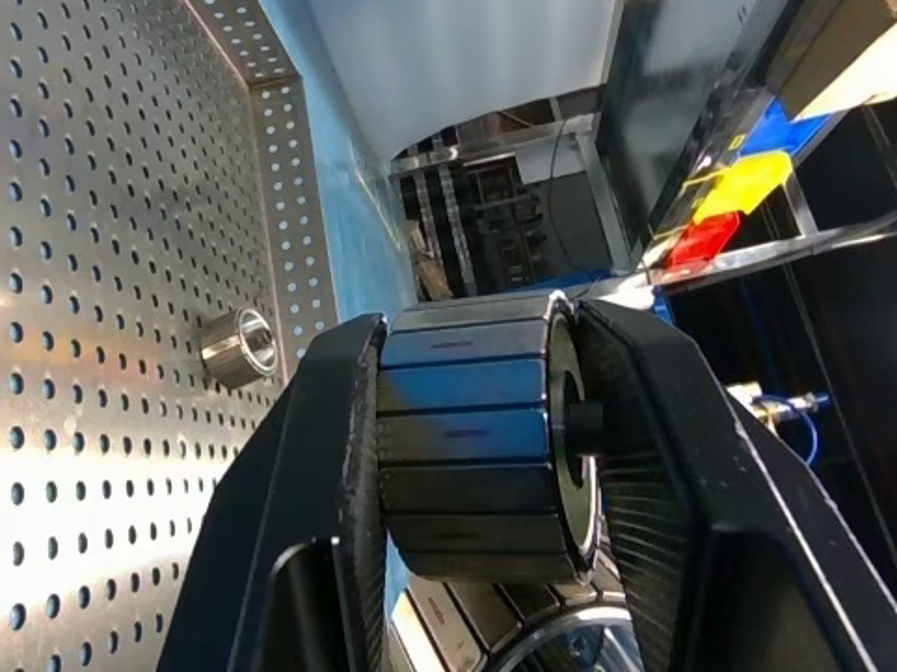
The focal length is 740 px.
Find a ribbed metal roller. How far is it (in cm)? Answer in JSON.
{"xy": [490, 496], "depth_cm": 8.9}
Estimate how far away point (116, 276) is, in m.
0.320
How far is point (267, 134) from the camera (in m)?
0.600
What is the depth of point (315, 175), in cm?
59.7
